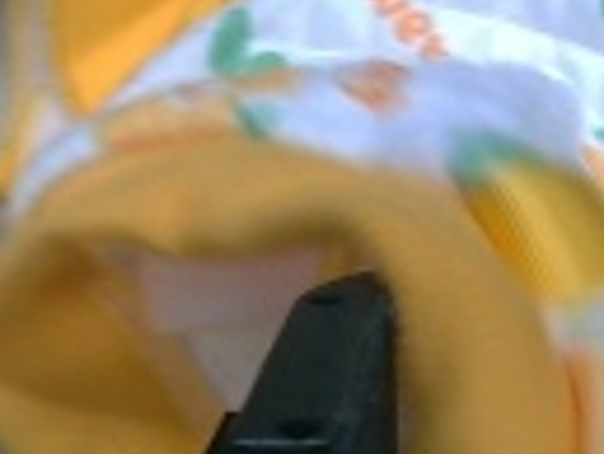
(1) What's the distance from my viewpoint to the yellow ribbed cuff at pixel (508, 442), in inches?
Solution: 3.6 in
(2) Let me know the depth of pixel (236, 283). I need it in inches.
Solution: 5.4 in
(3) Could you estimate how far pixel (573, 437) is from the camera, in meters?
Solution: 0.093 m
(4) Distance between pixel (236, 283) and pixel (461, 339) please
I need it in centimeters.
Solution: 4.6 cm
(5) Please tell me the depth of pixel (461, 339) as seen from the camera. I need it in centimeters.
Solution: 9.8 cm
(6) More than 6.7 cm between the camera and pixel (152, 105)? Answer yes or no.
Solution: yes
